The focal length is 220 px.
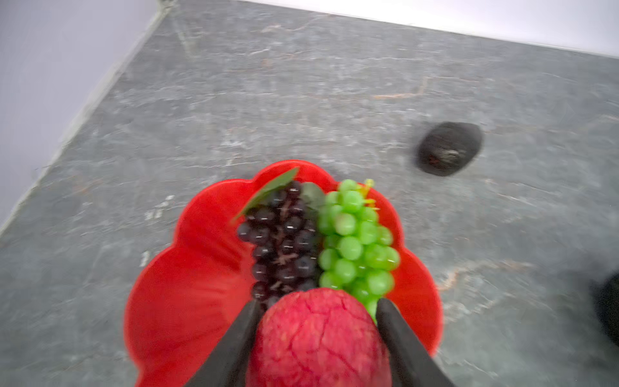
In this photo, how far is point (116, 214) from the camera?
255 mm

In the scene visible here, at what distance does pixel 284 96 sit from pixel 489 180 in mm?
315

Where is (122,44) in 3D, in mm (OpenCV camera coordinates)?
(-325, -238, 373)

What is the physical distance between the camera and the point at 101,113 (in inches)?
12.27

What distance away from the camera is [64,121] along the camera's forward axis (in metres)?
0.304

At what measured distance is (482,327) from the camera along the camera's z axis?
0.732ft

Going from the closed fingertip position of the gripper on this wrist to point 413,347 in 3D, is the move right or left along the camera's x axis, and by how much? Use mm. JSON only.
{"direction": "right", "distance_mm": 28}

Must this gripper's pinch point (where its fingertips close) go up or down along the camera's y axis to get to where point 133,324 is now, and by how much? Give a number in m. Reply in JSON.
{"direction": "down", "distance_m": 0.046}

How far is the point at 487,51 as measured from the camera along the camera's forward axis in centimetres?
41.4

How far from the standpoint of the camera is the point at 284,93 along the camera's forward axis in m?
0.342

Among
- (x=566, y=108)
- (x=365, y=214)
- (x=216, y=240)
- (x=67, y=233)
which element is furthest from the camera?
(x=566, y=108)

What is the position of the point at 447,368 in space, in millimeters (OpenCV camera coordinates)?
(132, 160, 207)

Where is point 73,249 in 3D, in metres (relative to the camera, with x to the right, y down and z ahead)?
(-0.260, 0.060, 0.237)

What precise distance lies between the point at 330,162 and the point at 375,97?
0.140 metres

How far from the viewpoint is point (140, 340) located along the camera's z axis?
0.166m

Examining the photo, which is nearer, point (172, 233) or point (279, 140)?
point (172, 233)

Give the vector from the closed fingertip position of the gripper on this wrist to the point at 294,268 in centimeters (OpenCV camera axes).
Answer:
(-1.3, 1.0, 8.5)

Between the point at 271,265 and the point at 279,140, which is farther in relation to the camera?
the point at 279,140

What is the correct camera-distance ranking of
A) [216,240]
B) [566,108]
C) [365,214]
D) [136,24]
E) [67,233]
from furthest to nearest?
[136,24] → [566,108] → [67,233] → [216,240] → [365,214]

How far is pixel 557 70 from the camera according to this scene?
401 mm

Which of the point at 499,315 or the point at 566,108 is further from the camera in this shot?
the point at 566,108

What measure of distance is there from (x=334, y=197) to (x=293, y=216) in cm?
4.2

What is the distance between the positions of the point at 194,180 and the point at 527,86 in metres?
0.562

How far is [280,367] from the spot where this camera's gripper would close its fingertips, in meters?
0.033

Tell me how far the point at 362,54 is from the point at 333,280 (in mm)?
376

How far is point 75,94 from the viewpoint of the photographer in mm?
326

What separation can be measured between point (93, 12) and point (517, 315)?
696mm
